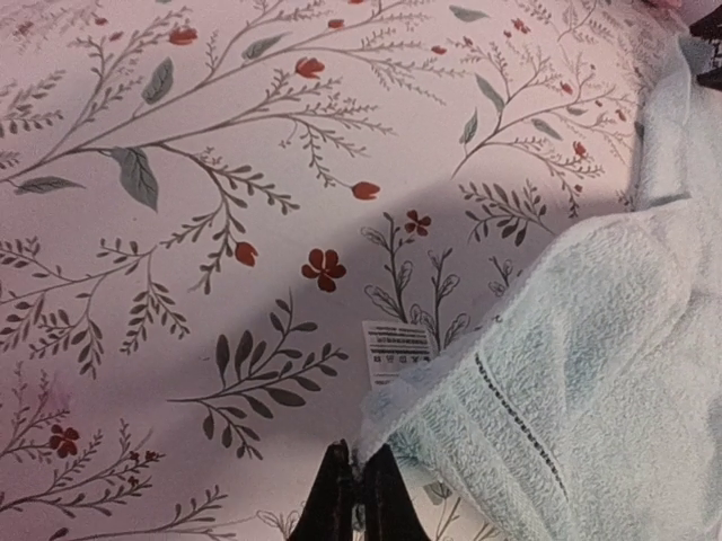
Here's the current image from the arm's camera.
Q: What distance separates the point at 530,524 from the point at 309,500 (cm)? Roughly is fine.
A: It's about 13 cm.
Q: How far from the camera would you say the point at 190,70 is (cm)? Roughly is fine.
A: 16 cm from the camera.
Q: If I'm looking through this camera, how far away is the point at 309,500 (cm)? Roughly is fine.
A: The camera is 7 cm from the point at 309,500.
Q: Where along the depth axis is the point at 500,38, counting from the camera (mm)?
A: Looks like 218 mm.
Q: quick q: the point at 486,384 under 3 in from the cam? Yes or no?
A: No
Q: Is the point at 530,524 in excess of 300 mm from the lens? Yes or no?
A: No
